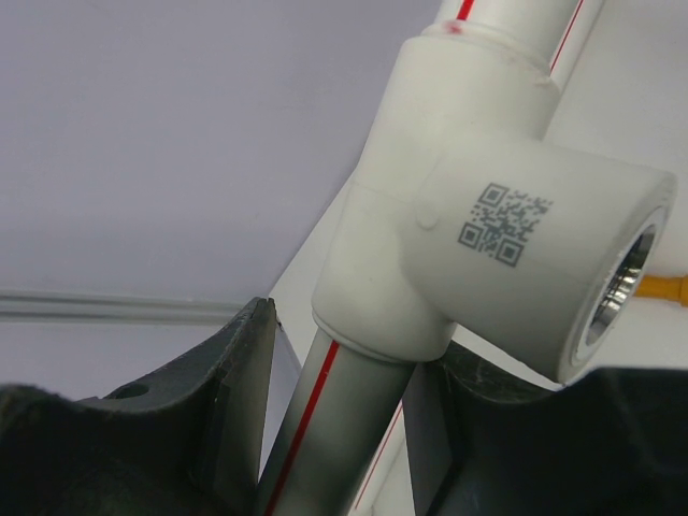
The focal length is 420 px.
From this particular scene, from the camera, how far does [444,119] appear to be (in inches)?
3.05

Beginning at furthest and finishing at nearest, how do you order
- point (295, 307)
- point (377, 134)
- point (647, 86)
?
point (295, 307)
point (647, 86)
point (377, 134)

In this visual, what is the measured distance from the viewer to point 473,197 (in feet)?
0.24

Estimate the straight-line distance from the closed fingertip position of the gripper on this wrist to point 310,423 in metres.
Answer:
0.06

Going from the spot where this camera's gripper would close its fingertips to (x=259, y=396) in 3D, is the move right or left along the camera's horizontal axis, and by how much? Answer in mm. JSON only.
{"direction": "left", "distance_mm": 20}

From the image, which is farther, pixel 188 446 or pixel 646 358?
pixel 646 358

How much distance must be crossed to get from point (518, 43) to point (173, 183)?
529 mm

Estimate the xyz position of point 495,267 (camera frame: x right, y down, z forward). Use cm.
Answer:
(2.5, 0.1, 7.0)

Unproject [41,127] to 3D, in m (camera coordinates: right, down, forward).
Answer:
(-0.309, -0.135, 0.425)

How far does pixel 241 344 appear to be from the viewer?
3.96 inches

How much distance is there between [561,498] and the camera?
0.05 meters

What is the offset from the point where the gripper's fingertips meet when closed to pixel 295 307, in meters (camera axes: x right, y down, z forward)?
(-0.083, 0.064, 0.581)

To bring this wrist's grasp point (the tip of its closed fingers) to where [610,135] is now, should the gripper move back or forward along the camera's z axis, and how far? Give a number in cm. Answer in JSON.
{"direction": "forward", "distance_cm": 26.0}

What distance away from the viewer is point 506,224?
6.8 cm

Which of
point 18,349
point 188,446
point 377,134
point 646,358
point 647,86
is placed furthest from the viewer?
point 18,349

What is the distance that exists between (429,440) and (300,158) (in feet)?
1.81

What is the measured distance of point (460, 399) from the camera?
0.236ft

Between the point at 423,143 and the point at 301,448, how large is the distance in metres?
0.07

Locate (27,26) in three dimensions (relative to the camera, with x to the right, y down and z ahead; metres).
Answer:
(-0.279, -0.206, 0.368)

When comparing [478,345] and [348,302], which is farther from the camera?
[478,345]

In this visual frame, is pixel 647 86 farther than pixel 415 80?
Yes

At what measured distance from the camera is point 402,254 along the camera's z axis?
8.0 centimetres

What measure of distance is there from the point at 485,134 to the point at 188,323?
69.9 cm

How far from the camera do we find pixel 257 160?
0.57m

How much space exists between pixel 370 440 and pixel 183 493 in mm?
46

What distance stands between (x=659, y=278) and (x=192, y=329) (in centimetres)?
63.3

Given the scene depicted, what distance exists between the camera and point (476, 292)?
73mm
